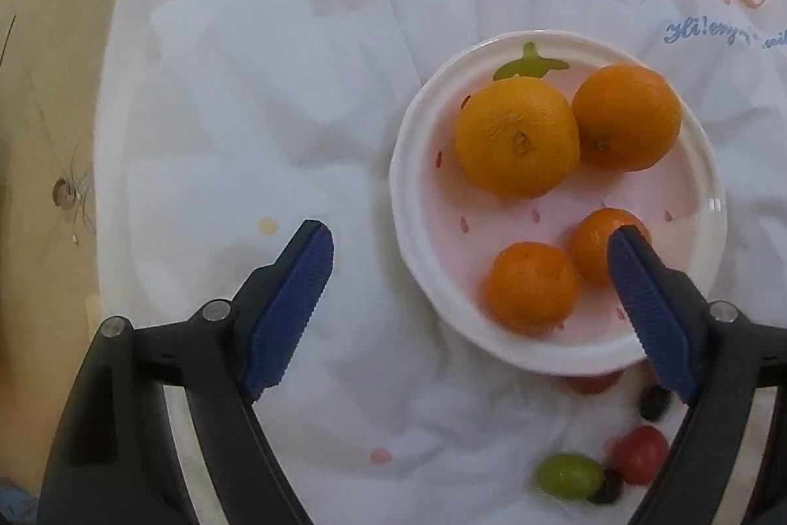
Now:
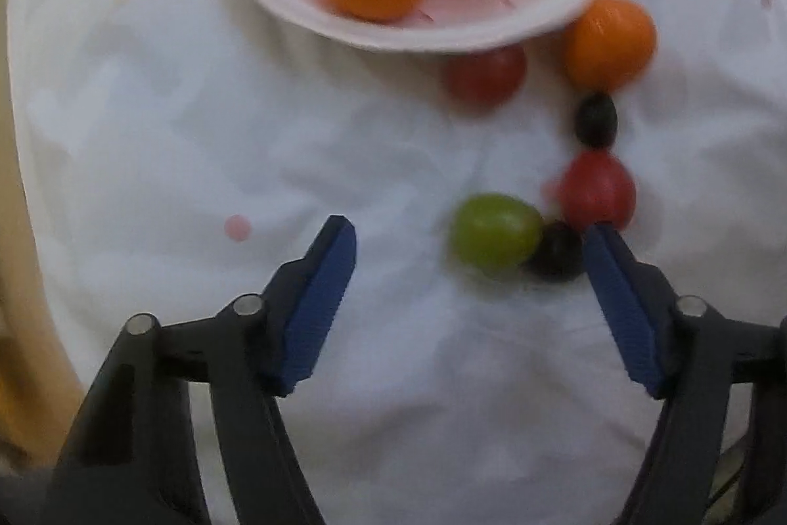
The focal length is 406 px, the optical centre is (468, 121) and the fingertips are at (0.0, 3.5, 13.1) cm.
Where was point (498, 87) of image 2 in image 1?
[597, 385]
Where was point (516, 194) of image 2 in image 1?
[587, 452]
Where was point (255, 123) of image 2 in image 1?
[405, 383]
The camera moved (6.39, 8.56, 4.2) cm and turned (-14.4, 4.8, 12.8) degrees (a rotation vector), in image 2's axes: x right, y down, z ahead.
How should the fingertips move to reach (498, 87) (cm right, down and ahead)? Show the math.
Match in image 1: (597, 385)
Lens distortion: too large to triangulate
Depth ≈ 15.7 cm
Right of the camera = (x - centre x) · depth / focal length = (498 - 468) · 15.7 / 406 = 1.2 cm
Down from the camera = (y - centre y) · depth / focal length = (87 - 121) · 15.7 / 406 = -1.3 cm
Offset = (right, down, depth) - fingertips = (1.2, -1.3, 15.7) - (0.0, 3.5, 13.1) = (1.2, -4.8, 2.6) cm
Would the fingertips close on that exact spot? no
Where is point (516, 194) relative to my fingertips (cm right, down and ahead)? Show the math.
Match in image 1: (587, 452)
Lens distortion: too large to triangulate
Depth ≈ 16.0 cm
Right of the camera = (x - centre x) · depth / focal length = (516 - 468) · 16.0 / 406 = 1.9 cm
Down from the camera = (y - centre y) · depth / focal length = (194 - 121) · 16.0 / 406 = 2.9 cm
Offset = (right, down, depth) - fingertips = (1.9, 2.9, 16.0) - (0.0, 3.5, 13.1) = (1.9, -0.6, 2.9) cm
Would the fingertips close on that exact spot? no
